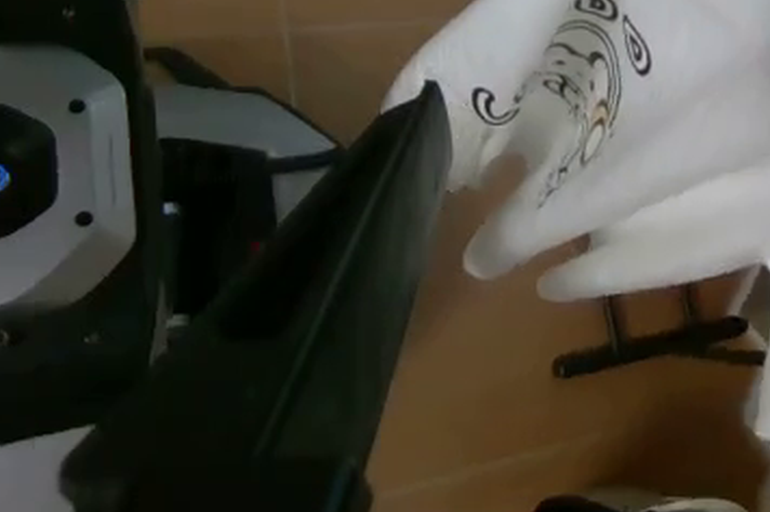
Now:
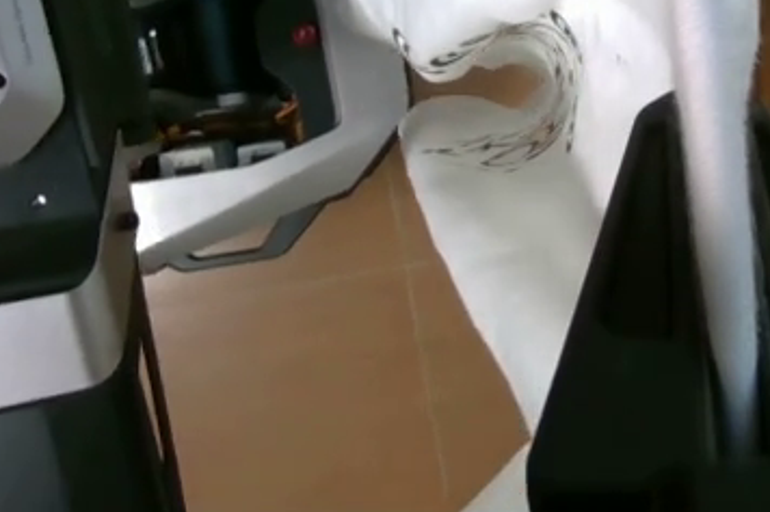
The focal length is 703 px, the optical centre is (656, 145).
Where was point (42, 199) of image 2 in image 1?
[92, 338]
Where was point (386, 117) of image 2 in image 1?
hidden
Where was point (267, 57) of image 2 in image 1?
[221, 274]
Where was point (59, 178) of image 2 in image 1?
[117, 314]
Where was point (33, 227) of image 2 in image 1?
[86, 362]
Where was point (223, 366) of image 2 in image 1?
out of view
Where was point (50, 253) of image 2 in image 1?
[100, 387]
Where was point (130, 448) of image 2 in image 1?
out of view
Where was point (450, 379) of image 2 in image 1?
out of view
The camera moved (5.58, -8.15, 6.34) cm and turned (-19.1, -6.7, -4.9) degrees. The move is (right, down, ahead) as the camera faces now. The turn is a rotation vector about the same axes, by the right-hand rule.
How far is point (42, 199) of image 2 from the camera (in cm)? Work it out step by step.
In image 1: (92, 338)
Lens distortion: too large to triangulate
Depth ≈ 35.0 cm
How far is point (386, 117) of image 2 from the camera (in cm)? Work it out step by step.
In image 1: hidden, so can't triangulate
Depth ≈ 102.7 cm
